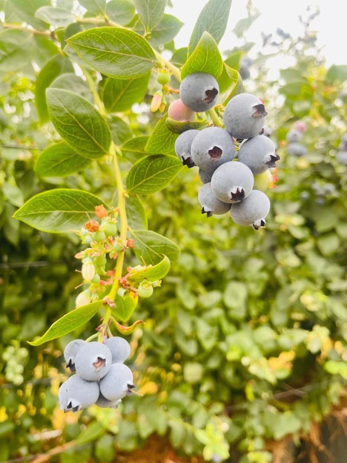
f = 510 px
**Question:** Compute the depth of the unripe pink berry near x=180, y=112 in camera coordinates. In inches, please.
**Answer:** ~7.8 inches.

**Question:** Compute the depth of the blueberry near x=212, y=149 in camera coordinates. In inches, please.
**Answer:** ~6.9 inches.

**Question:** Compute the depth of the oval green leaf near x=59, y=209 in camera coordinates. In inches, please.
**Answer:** ~9.0 inches.

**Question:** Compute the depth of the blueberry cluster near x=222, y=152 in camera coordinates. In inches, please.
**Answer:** ~7.0 inches.

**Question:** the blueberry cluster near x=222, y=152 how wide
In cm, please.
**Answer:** ~3.2 centimetres.

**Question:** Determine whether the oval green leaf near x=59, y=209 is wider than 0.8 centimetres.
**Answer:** Yes.

